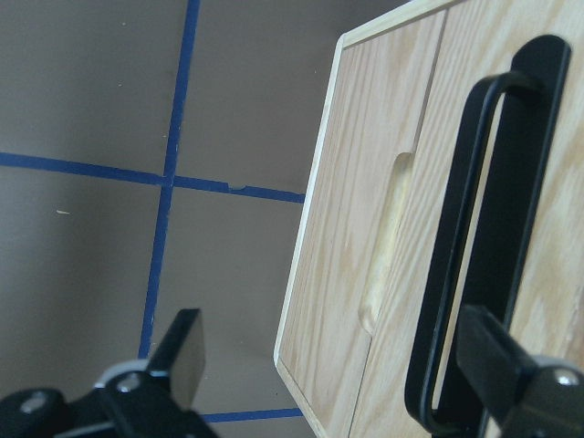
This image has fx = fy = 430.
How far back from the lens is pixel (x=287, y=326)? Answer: 41.7 centimeters.
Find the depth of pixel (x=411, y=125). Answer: 27.4 centimeters.
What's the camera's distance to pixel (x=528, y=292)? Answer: 18.3 centimeters.
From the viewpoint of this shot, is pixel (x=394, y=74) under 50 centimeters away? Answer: Yes.
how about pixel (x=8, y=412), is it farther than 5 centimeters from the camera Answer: Yes.
